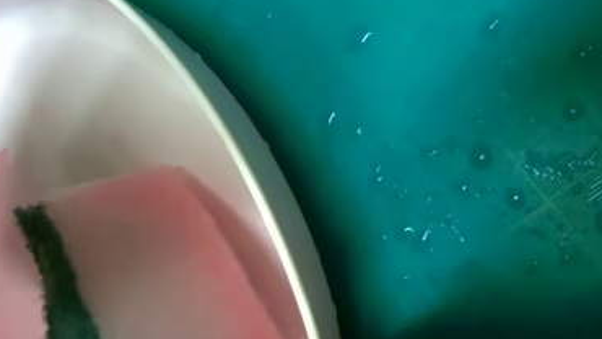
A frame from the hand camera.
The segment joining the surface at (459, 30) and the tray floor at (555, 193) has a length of 2.9 centimetres.
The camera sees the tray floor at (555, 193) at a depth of 7.7 centimetres.
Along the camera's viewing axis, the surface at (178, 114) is 11.6 centimetres out.
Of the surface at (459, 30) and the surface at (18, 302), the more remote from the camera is the surface at (18, 302).
